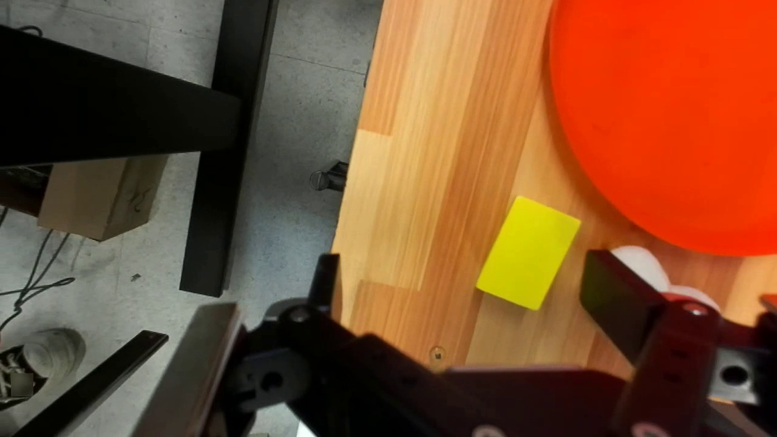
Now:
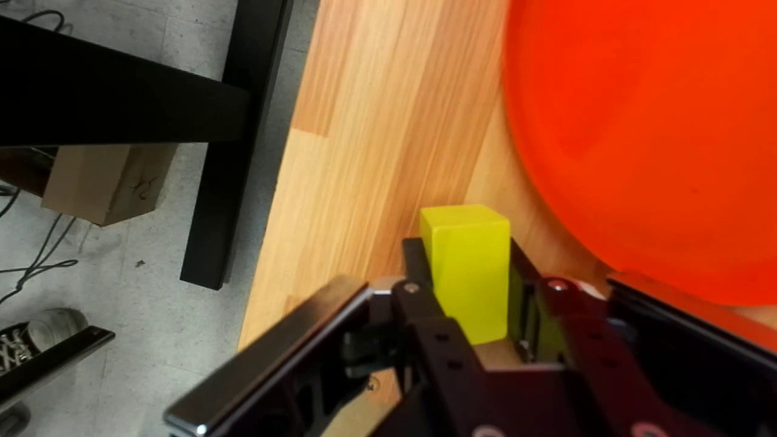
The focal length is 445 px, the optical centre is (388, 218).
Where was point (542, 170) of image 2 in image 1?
[583, 154]
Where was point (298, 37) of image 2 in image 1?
[284, 43]
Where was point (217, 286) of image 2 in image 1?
[218, 294]
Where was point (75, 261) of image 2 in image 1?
[72, 279]
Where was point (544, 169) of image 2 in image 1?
[584, 152]
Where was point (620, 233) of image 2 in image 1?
[649, 205]
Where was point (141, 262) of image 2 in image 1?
[136, 275]
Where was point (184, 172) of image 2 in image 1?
[176, 182]
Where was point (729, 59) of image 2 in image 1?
[732, 51]
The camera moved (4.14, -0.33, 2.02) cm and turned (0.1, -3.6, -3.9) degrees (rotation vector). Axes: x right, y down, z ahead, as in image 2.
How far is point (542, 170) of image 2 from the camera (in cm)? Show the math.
In image 1: (583, 154)
Lens distortion: small
Corrected for the turn = (583, 154) rotated by (-0.1, 3.6, 3.9) degrees = (621, 168)
Shift in x = 621 - 542 = 79 px
Pixels from centre = 621 - 388 = 233 px
Depth = (focal length * move right - pixels from centre * move ahead) / shift = (445 * 4.14 - 233 * 2.02) / 79 = (1842.3 - 470.66) / 79 = 1371.64 / 79 = 17.4 cm
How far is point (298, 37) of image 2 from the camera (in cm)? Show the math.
In image 1: (284, 43)
Lens distortion: small
Corrected for the turn = (284, 43) rotated by (-0.1, 3.6, 3.9) degrees = (325, 40)
Shift in x = 325 - 298 = 27 px
Pixels from centre = 325 - 388 = -63 px
Depth = (focal length * move right - pixels from centre * move ahead) / shift = (445 * 4.14 - (-63) * 2.02) / 27 = (1842.3 - (-127.26)) / 27 = 1969.56 / 27 = 72.9 cm
